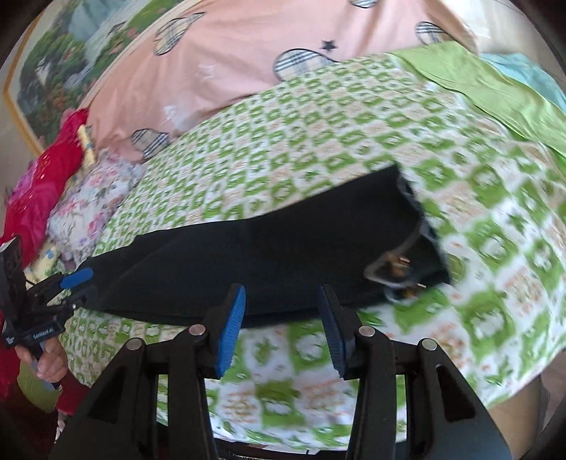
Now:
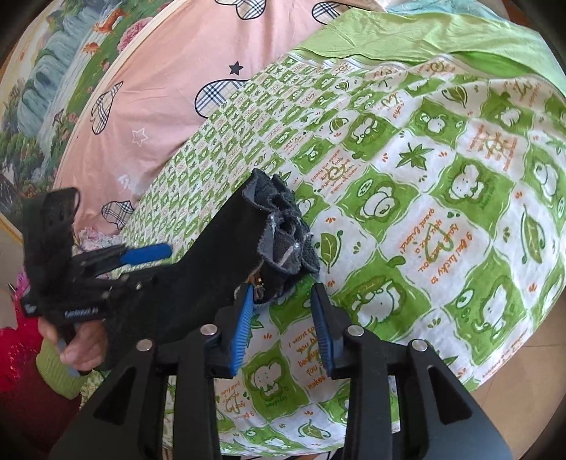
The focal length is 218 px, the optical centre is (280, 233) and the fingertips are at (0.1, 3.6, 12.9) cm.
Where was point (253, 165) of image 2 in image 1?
[353, 151]
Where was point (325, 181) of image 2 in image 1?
[451, 208]
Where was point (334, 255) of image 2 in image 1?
[462, 275]
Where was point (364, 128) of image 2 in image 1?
[486, 177]
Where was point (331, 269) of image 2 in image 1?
[459, 287]
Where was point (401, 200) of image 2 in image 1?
[509, 252]
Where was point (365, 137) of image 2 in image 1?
[486, 186]
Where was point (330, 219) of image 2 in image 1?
[456, 244]
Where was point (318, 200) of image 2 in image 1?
[445, 222]
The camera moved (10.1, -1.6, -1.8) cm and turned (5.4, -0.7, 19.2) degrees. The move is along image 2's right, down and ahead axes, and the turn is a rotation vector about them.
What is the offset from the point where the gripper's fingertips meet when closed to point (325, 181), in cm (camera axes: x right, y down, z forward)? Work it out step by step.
Same point in image 1: (451, 208)
Lens distortion: too large to triangulate
Estimated depth ≈ 16.1 cm
Right of the camera ≈ 3.4 cm
Down from the camera ≈ -4.0 cm
Offset = (right, down, depth) - fingertips = (3.4, -4.0, 16.1) - (0.1, 3.6, 12.9) = (3.3, -7.6, 3.2) cm
Between the fingers? no
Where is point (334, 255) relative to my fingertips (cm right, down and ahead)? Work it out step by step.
Same point in image 1: (462, 275)
Lens distortion: too large to triangulate
Estimated depth ≈ 12.5 cm
Right of the camera = (x - centre x) * depth / focal length = (334 - 280) * 12.5 / 218 = 3.1 cm
Down from the camera = (y - centre y) * depth / focal length = (255 - 233) * 12.5 / 218 = 1.3 cm
Offset = (right, down, depth) - fingertips = (3.1, 1.3, 12.5) - (0.1, 3.6, 12.9) = (3.0, -2.3, -0.4) cm
Between the fingers? no
